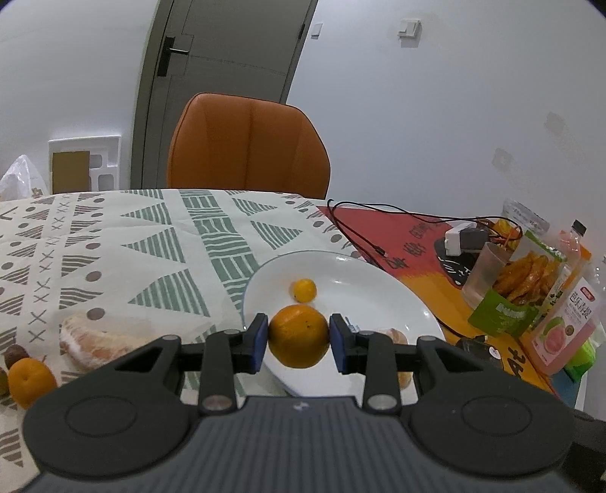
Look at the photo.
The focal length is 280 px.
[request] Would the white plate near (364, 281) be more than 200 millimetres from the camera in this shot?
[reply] Yes
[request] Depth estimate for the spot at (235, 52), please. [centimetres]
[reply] 120.1
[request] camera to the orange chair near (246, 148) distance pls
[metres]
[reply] 0.695
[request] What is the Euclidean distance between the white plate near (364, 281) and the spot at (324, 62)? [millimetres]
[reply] 1317
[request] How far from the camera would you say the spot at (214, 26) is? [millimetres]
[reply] 1053
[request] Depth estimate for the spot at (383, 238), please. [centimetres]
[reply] 49.9
